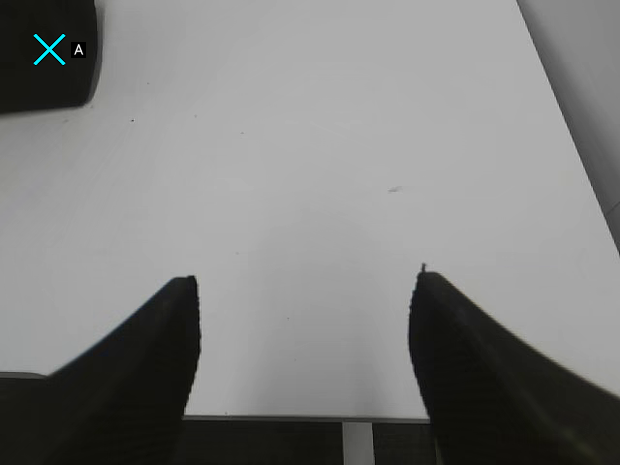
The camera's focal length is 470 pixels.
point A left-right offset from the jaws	Left 19.3 cm
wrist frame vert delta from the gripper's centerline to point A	Up 3.7 cm
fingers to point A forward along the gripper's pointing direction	29.4 cm
